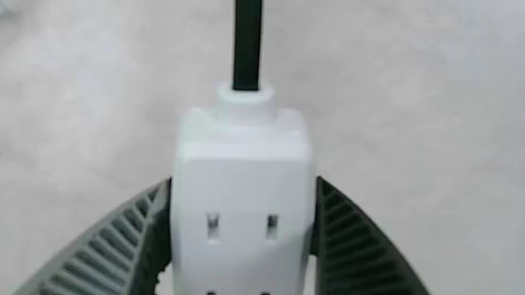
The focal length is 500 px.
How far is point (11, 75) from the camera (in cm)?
16.3
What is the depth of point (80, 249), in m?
0.100
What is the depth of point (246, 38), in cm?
10.7
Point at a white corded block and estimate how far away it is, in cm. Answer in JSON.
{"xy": [242, 178], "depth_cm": 10.5}
